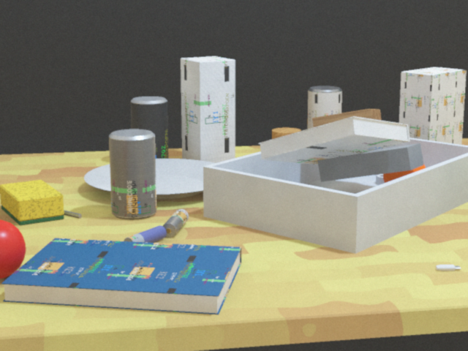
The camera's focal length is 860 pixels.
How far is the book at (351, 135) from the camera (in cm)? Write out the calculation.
Real size ≈ 21.1 cm
Endpoints: (261, 158), (403, 123)
Size in the image = √((403 - 261)² + (158 - 123)²) = 146 px
Distance from the camera = focal length · real size / size in the image = 860 · 21.1 / 146 = 124.3 cm
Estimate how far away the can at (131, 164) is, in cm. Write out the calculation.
Real size ≈ 12.9 cm
Endpoints: (131, 129), (133, 219)
Size in the image = √((133 - 131)² + (219 - 129)²) = 90 px
Distance from the camera = focal length · real size / size in the image = 860 · 12.9 / 90 = 123.3 cm
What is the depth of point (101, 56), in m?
1.765
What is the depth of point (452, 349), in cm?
206.1
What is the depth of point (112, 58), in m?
1.770
